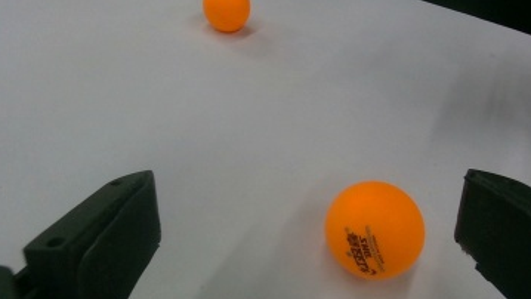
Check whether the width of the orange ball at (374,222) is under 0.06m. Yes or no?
yes
